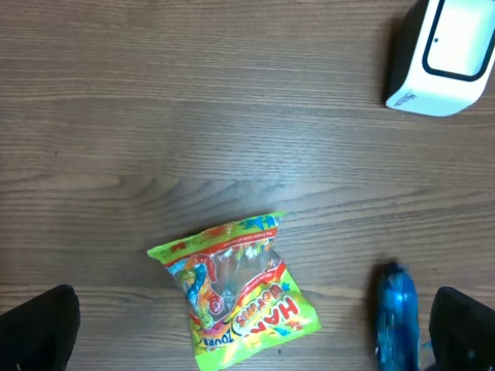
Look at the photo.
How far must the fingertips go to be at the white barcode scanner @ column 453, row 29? 0.373 m
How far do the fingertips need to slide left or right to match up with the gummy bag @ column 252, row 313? 0.002 m to the right
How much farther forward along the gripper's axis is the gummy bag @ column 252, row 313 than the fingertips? 0.189 m
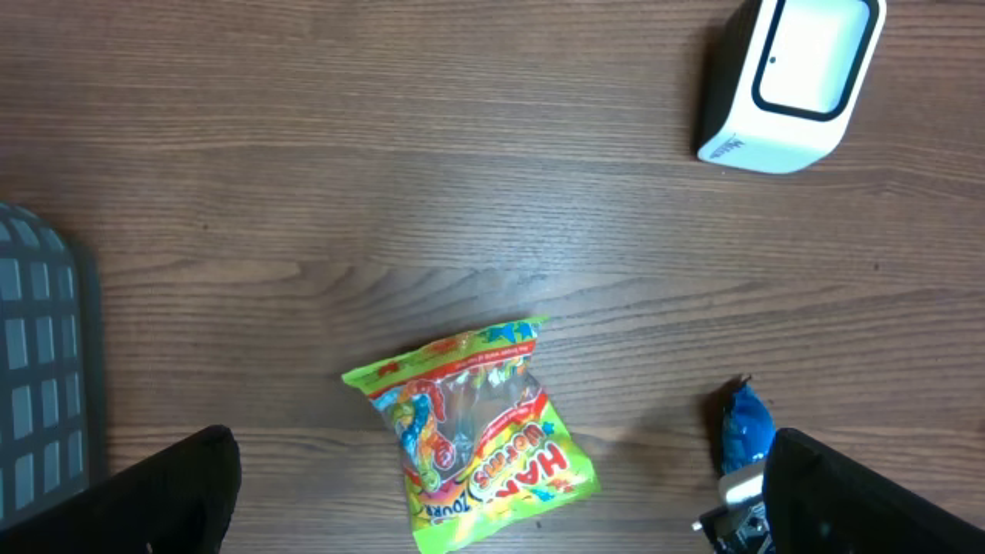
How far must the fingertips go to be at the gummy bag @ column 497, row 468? 0.278 m
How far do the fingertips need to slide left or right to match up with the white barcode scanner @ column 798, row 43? 0.206 m to the right
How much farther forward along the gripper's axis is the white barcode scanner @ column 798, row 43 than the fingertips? 0.303 m
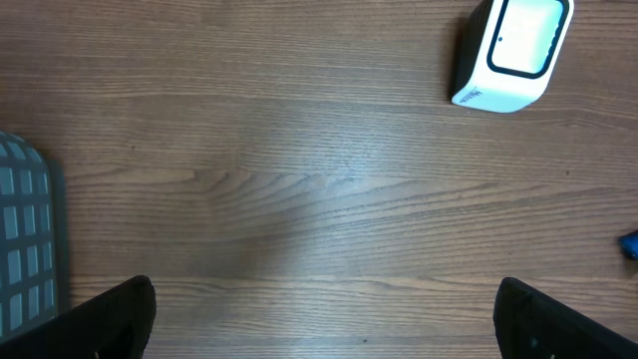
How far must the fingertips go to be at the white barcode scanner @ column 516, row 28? 0.374 m
